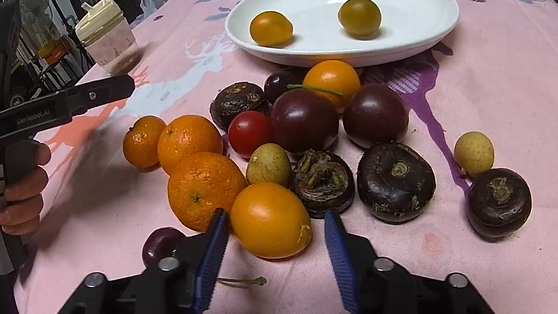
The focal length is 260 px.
The smooth orange fruit at pixel column 269, row 220 sits 109 millimetres from the camera.
From the image, the width of the smooth orange fruit at pixel column 269, row 220 is estimated at 35 millimetres.
Seen from the camera, the red cherry tomato lies at a depth of 155 millimetres.
